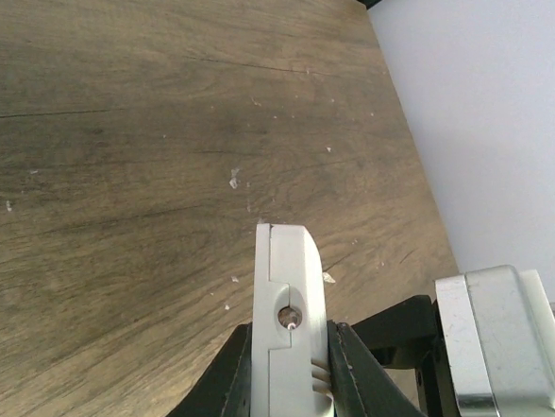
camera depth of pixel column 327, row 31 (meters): 0.559
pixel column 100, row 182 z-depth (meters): 0.242
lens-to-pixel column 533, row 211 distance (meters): 0.651
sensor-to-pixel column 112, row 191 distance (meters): 0.246
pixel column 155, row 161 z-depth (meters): 0.276
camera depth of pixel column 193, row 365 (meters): 0.253
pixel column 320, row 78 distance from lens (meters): 0.500
